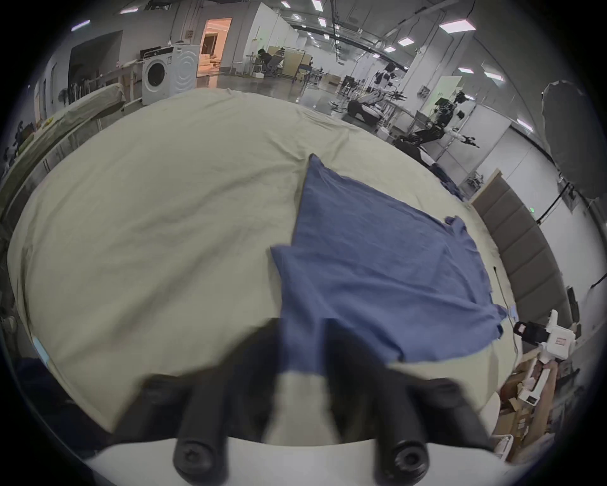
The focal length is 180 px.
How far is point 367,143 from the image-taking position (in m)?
0.627

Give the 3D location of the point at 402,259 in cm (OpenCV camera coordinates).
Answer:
(16.6, 2.6, 27.1)

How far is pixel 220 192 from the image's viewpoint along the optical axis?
23.4cm

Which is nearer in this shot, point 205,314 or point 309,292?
point 205,314

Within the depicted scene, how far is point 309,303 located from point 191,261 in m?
0.133

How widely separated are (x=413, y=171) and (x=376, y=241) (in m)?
0.622

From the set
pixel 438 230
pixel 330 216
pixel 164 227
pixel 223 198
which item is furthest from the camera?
pixel 438 230

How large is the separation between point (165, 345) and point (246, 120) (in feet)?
1.767

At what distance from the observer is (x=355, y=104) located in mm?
2897

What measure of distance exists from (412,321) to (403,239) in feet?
0.518

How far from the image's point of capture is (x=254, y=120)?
0.431 m

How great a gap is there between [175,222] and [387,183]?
1.580 ft

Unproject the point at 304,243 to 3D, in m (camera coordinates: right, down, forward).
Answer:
(0.002, 0.000, 0.226)

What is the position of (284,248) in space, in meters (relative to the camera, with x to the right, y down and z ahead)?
(-0.022, 0.006, 0.211)

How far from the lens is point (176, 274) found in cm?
15.5

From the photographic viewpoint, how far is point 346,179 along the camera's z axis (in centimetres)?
35.5

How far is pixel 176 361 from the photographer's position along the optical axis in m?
0.110

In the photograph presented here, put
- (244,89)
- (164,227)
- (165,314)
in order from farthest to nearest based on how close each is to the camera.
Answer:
(244,89), (164,227), (165,314)

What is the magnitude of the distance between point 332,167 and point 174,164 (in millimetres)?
320

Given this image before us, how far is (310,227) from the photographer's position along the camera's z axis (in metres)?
0.243

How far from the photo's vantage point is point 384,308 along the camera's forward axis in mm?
205

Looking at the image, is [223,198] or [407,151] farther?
[407,151]

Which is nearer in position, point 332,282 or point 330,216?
point 332,282
